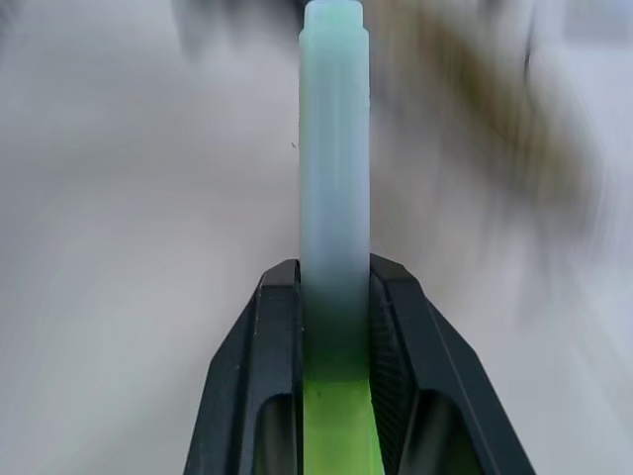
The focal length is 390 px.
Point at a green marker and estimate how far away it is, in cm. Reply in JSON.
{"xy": [339, 426], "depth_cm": 8.2}
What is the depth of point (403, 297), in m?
0.07
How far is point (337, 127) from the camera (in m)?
0.08
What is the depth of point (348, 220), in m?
0.08
